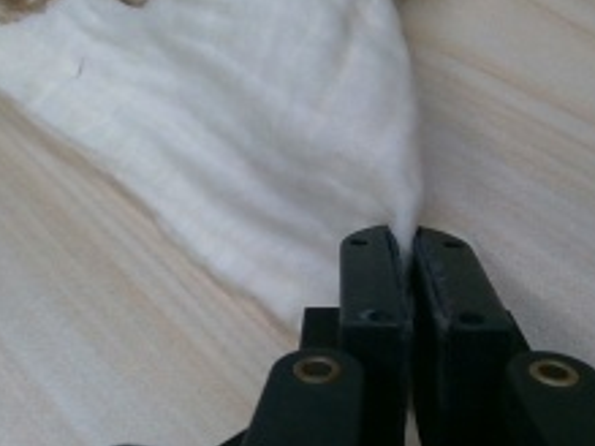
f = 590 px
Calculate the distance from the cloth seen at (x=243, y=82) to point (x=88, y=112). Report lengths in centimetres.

Estimated: 3.9 cm.

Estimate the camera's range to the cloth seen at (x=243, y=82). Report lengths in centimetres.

I'd estimate 13.5 cm.

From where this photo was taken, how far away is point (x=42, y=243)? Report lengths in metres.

The depth is 0.142 m.

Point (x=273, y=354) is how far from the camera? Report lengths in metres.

Depth: 0.116 m.

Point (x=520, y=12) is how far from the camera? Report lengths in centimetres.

It's 14.6 cm away.

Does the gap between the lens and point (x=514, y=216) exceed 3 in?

yes

